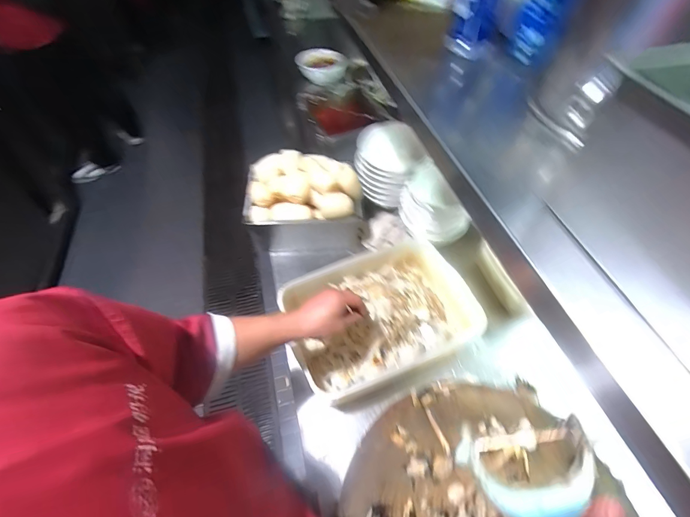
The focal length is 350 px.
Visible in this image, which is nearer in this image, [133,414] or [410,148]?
[133,414]

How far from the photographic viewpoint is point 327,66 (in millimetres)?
1481

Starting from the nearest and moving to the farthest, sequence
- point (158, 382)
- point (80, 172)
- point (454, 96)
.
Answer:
1. point (158, 382)
2. point (454, 96)
3. point (80, 172)

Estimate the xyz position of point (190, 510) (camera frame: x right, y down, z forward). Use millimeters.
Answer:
(-112, 182, 252)

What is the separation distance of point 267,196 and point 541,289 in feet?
2.113

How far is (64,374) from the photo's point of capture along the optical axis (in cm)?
22.9

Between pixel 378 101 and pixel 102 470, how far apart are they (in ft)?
4.196

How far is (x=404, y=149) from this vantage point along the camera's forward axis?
1.010 metres

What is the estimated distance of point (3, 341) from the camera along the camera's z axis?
8.53 inches

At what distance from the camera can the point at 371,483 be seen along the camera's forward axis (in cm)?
55.6

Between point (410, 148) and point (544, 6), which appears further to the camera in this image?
point (410, 148)

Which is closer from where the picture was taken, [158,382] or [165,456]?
[165,456]

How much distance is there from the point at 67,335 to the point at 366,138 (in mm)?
909

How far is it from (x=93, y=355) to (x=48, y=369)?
32 millimetres

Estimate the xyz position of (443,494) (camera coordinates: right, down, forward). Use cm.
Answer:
(16.0, 38.3, 56.5)

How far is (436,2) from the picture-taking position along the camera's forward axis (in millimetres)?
657

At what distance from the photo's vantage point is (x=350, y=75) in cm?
153.2

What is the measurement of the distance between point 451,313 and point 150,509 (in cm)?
71.5

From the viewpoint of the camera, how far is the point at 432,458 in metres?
0.568

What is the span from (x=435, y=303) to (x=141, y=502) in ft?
2.274

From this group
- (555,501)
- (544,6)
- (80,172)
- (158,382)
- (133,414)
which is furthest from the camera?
(80,172)

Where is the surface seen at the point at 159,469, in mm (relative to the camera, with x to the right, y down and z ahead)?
(-130, 148, 243)

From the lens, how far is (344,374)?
2.290 feet
